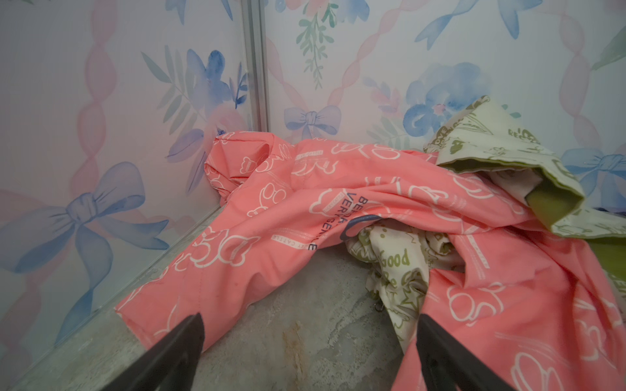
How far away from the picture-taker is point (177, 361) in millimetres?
77

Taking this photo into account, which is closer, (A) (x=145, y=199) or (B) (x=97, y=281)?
(B) (x=97, y=281)

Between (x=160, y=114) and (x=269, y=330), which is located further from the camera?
(x=160, y=114)

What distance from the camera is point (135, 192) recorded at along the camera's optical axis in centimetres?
29.5

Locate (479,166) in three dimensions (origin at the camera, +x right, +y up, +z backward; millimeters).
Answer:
(147, 28, -188)

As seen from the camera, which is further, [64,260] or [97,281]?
[97,281]

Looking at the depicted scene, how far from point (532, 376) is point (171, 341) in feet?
0.704

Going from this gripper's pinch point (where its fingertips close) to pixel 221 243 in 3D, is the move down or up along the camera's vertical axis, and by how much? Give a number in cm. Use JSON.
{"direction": "up", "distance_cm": 2.0}

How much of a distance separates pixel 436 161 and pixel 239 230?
0.190 metres

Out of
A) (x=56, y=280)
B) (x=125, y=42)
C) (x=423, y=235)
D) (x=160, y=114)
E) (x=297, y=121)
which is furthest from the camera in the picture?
(x=297, y=121)

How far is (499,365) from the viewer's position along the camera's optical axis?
15.0cm

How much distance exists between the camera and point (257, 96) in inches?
20.09

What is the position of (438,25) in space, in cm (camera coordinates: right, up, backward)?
(22.9, 28.9, -38.6)

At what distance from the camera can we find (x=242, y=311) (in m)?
0.197

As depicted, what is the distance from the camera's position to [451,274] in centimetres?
18.1

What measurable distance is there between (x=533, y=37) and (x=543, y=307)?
0.417m

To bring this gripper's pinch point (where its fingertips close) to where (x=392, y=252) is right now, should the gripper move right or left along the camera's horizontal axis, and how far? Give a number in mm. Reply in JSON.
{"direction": "right", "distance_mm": 72}

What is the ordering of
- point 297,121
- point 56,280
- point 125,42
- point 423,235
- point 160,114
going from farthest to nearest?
point 297,121, point 160,114, point 125,42, point 56,280, point 423,235

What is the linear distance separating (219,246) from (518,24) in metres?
0.543

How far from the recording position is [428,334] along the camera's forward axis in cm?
8.3

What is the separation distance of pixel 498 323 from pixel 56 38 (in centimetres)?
44.4

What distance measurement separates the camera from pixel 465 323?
0.549ft

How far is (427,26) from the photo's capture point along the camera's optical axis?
15.38 inches

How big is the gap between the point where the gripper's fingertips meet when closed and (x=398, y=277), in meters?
0.117

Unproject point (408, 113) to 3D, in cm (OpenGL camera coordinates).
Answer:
(21.0, 17.0, -45.9)

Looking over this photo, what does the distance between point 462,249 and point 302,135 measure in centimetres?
44.5

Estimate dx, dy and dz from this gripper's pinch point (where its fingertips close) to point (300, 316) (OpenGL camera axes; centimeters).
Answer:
(-0.7, -6.1, -13.1)
